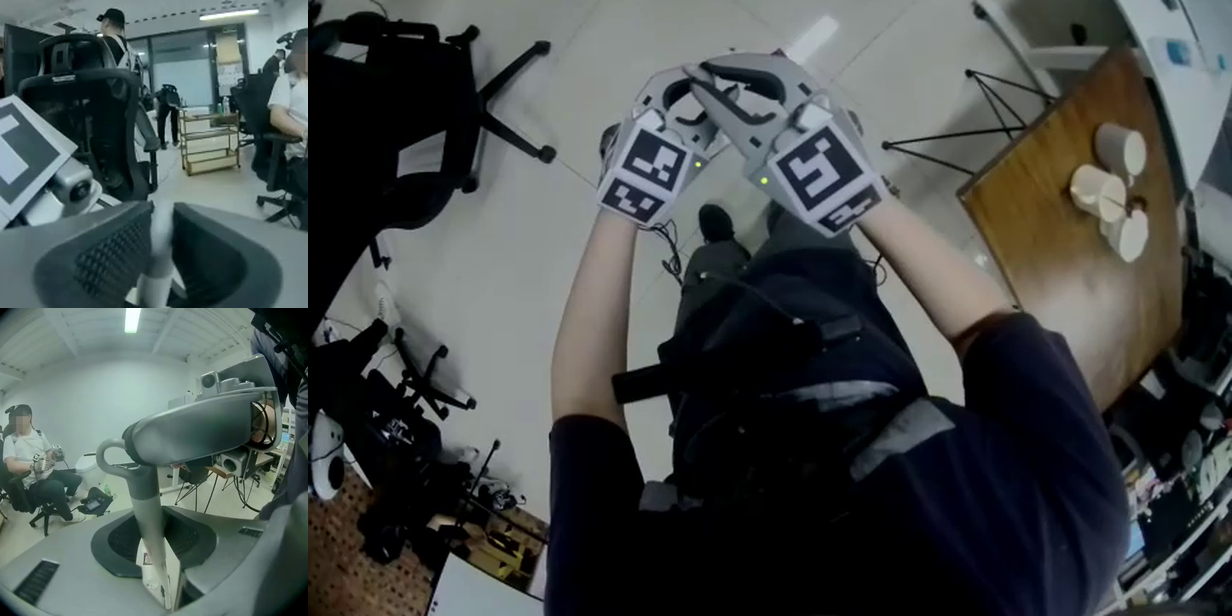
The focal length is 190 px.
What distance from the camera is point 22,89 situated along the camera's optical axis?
26.59 inches

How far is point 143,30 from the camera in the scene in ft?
13.782

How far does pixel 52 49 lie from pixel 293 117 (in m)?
1.258

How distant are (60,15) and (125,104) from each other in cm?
361.3

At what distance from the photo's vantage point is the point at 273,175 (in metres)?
1.005

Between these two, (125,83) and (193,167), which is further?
(193,167)

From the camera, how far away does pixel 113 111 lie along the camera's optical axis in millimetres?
729

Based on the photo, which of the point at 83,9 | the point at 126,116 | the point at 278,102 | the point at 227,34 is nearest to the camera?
the point at 126,116

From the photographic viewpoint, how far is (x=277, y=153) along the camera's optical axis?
3.137 ft

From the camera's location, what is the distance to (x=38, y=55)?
1478 mm

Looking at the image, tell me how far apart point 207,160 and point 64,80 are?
201.5 cm

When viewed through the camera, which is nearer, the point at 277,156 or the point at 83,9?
the point at 277,156

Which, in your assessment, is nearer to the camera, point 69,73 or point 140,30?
point 69,73

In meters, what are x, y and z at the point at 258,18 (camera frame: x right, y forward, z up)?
(2.538, 3.341, 3.120)

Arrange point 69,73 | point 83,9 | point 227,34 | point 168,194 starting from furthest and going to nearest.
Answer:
1. point 227,34
2. point 83,9
3. point 168,194
4. point 69,73

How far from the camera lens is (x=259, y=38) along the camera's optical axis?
11.555 ft

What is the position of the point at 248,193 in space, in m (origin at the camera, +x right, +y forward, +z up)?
(0.909, 1.772, -0.413)

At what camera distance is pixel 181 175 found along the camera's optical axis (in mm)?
2328

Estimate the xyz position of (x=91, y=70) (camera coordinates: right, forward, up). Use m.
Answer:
(-0.236, 0.628, 0.295)

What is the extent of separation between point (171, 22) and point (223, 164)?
3.812 metres

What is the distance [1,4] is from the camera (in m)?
2.154

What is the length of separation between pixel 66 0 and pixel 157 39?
8.628ft

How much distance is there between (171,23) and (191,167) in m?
3.809
